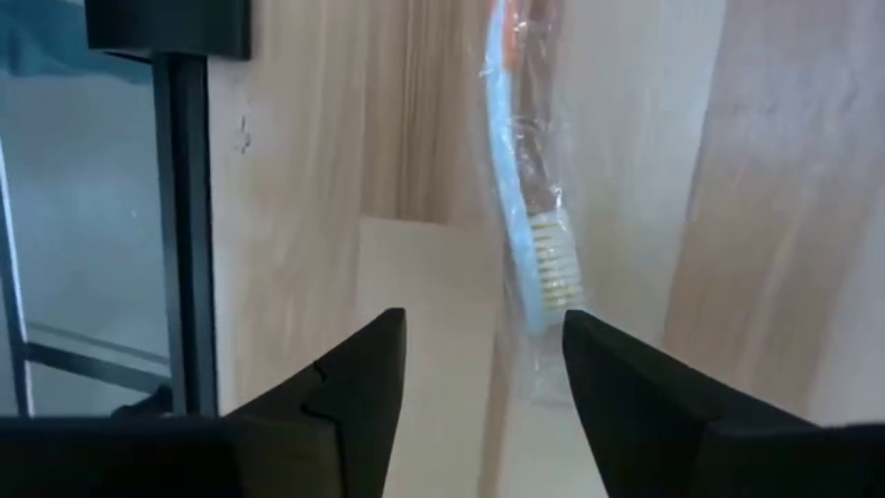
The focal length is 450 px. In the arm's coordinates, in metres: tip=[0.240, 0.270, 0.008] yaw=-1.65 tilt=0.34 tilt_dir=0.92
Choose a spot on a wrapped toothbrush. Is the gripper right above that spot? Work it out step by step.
Wrapped toothbrush: at (533, 208)
Spot straight below the gripper: (499, 304)
Offset right in the picture ≈ 0.008 m
Offset up in the picture ≈ 0.028 m
Picture right, in the arm's axes = (cos(yaw), sin(yaw)) = (cos(-1.65), sin(-1.65)) = (-0.079, -0.997)
Picture up, in the arm's axes = (-sin(yaw), cos(yaw)) = (0.997, -0.079)
Move = offset right × picture right + offset up × picture up = 0.008 × (-0.079, -0.997) + 0.028 × (0.997, -0.079) = (0.027, -0.010) m
New position = tip + move = (0.240, 0.270) + (0.027, -0.010) = (0.267, 0.260) m
Length of the move = √(0.027² + (-0.010)²) = 0.029 m
Lined up (within 0.02 m)? 0.029 ≥ 0.02, so no
